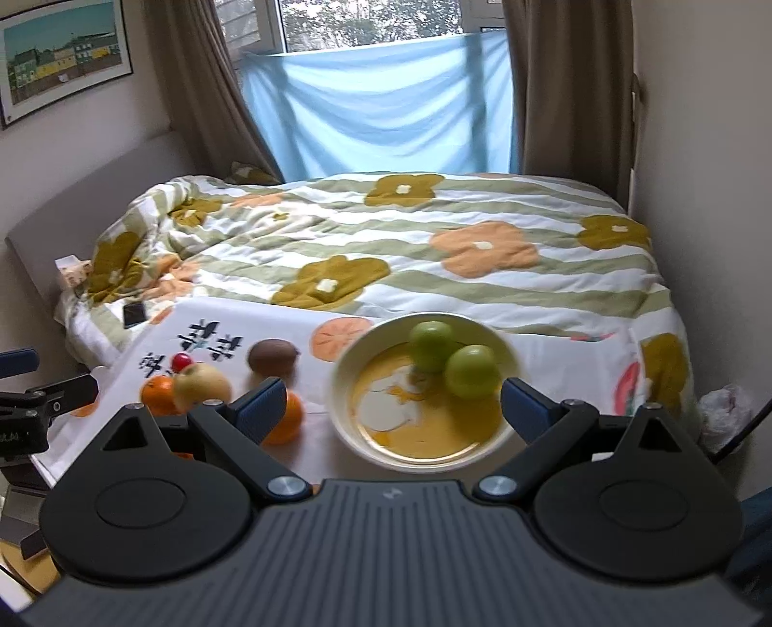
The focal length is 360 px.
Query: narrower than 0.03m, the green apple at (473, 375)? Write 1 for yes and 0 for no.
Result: 0
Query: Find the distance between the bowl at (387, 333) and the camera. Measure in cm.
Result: About 42.1cm.
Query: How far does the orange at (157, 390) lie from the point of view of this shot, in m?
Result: About 0.360m.
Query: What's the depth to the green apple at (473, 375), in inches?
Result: About 12.9in.
